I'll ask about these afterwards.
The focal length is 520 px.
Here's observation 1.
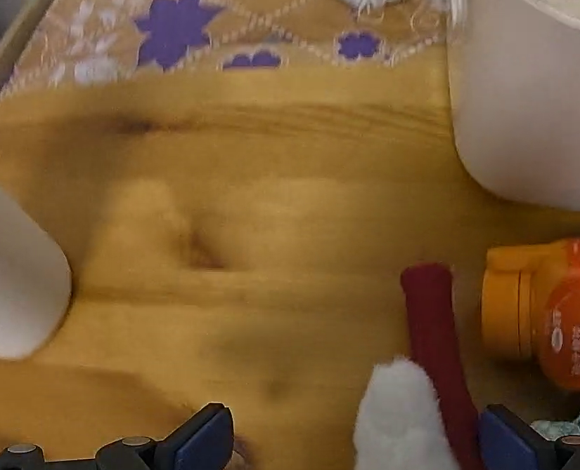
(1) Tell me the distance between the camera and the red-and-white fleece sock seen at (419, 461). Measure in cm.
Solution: I'd say 17 cm.
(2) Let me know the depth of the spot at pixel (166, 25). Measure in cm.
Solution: Around 31 cm.
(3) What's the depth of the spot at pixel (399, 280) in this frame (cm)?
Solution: Close to 21 cm.
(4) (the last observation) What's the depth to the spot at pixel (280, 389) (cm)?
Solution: It's roughly 20 cm from the lens.
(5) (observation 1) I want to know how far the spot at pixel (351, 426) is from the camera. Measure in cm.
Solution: Roughly 19 cm from the viewpoint.
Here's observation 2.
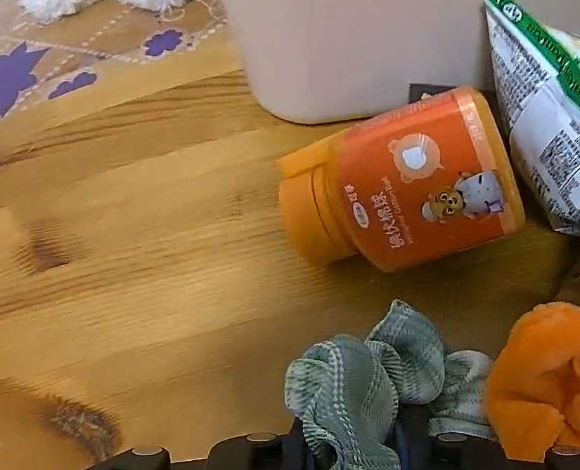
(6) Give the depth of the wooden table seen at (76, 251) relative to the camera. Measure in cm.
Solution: Roughly 23 cm.
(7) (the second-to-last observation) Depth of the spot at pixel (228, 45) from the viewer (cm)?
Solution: Estimated at 30 cm.
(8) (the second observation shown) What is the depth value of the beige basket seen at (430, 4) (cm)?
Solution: It's roughly 17 cm from the lens.
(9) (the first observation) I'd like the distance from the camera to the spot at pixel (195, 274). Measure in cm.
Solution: I'd estimate 23 cm.
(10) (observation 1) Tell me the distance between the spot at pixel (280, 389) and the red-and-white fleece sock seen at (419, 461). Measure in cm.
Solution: 6 cm or so.
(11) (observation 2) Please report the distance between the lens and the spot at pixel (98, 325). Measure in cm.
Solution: About 21 cm from the camera.
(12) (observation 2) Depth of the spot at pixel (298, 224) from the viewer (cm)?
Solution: It's roughly 18 cm from the lens.
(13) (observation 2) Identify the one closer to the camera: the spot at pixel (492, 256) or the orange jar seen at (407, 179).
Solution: The orange jar seen at (407, 179) is nearer.
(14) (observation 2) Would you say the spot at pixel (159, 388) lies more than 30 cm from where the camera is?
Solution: no
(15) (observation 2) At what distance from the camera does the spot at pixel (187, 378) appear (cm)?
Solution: 19 cm from the camera.
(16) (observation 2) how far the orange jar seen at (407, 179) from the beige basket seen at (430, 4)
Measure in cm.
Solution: Just about 7 cm.
